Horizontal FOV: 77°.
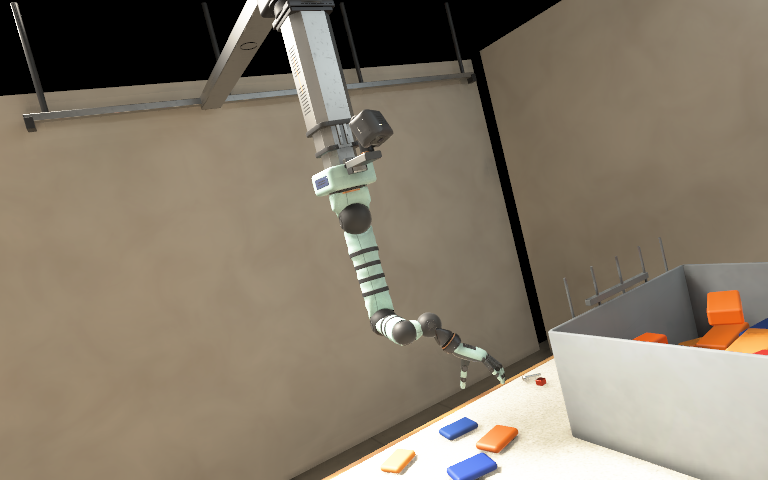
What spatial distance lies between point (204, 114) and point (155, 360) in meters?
1.512

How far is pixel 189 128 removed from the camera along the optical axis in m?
2.987

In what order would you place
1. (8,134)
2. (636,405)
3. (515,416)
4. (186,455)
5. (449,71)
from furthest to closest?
(449,71)
(186,455)
(8,134)
(515,416)
(636,405)

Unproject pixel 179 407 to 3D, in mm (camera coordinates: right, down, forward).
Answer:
(-1199, 982, 2846)

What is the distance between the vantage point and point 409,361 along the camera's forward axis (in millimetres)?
3637

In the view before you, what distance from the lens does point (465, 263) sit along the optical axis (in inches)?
156.09

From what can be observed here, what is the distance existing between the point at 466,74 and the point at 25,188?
10.238ft

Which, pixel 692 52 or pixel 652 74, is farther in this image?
pixel 652 74

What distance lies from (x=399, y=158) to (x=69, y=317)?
2.367 meters

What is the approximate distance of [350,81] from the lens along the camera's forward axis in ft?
11.693

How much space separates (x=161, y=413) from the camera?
2.798m

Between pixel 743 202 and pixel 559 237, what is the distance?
4.175 feet

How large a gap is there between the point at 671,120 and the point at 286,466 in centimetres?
317.8

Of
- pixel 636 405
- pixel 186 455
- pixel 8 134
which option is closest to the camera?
pixel 636 405

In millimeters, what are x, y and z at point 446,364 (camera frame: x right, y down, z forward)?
(489, 974, 3800)

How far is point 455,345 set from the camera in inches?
56.63

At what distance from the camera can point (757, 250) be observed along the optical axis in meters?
2.636

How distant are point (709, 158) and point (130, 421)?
3.565 metres

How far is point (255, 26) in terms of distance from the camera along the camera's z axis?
79.44 inches

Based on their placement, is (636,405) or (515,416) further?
(515,416)

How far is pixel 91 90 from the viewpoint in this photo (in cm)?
274.3

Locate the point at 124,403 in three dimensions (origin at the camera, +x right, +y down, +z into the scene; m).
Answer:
(-1.449, 0.913, 2.711)

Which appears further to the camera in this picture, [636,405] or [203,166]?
[203,166]
